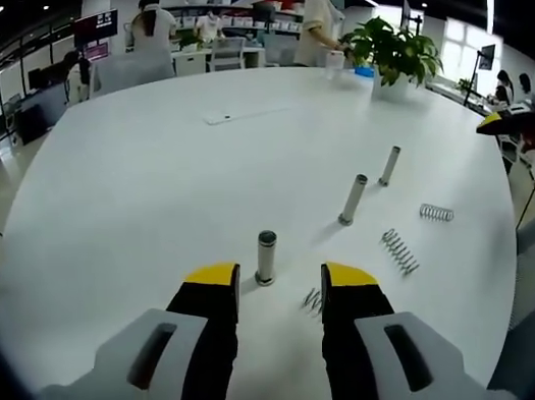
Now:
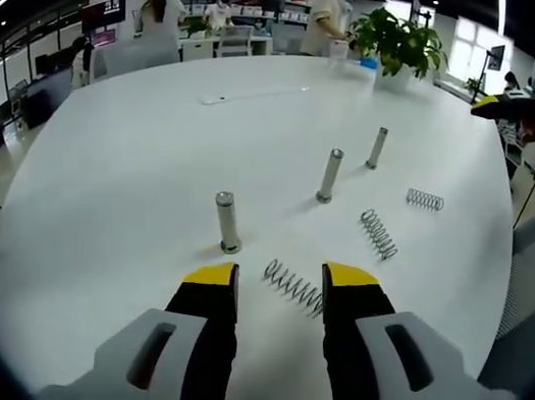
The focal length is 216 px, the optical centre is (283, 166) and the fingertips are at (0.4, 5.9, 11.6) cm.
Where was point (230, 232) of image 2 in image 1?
[268, 267]
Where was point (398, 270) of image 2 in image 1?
[417, 284]
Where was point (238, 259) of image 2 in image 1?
[274, 289]
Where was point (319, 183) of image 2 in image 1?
[341, 207]
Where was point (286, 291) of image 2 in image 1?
[314, 309]
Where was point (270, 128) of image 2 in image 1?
[280, 149]
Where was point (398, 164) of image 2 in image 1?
[408, 178]
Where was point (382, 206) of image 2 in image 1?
[398, 223]
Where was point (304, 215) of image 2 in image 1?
[329, 239]
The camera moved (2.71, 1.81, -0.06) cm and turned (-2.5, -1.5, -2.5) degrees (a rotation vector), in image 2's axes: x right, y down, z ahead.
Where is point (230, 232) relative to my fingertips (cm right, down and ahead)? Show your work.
In image 1: (268, 267)
Lens distortion: small
Corrected for the turn = (268, 267) rotated by (2.5, 1.5, 2.5) degrees = (270, 255)
Disparity in x = 270 - 230 = 40 px
Pixels from centre = 270 - 283 = -13 px
Depth = (focal length * move right - pixels from centre * move ahead) / disparity = (216 * 2.71 - (-13) * (-0.06)) / 40 = (585.36 - 0.78) / 40 = 584.58 / 40 = 14.6 cm
Right of the camera ≈ -3.8 cm
Down from the camera ≈ 4.7 cm
Offset = (right, down, depth) - fingertips = (-3.8, 4.7, 14.6) - (0.4, 5.9, 11.6) = (-4.2, -1.2, 3.0) cm
Is that point where the fingertips would close? no
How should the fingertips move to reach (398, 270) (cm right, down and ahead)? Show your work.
In image 1: (417, 284)
Lens distortion: too large to triangulate
Estimated depth ≈ 15.4 cm
Right of the camera ≈ 10.2 cm
Down from the camera ≈ 9.2 cm
Offset = (right, down, depth) - fingertips = (10.2, 9.2, 15.4) - (0.4, 5.9, 11.6) = (9.8, 3.3, 3.8) cm
Is that point where the fingertips would close? no
